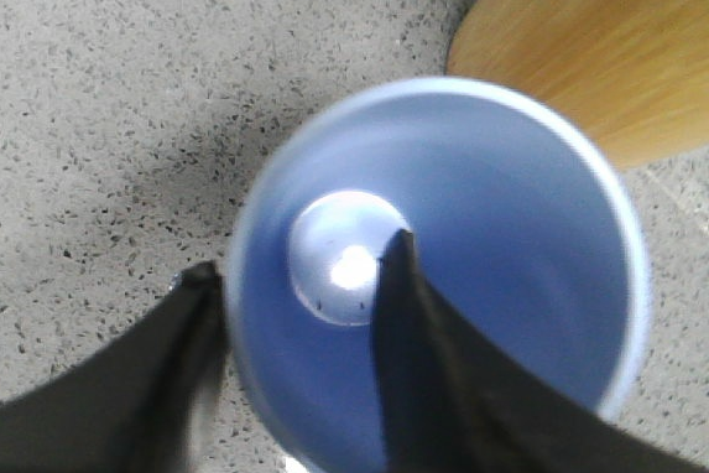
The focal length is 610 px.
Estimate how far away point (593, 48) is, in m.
0.140
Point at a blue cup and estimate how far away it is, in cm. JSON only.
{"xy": [517, 213], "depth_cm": 13.7}
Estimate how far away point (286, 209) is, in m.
0.164
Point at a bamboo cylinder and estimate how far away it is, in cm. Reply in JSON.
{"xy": [592, 21], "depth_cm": 13.5}
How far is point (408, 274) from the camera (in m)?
0.115
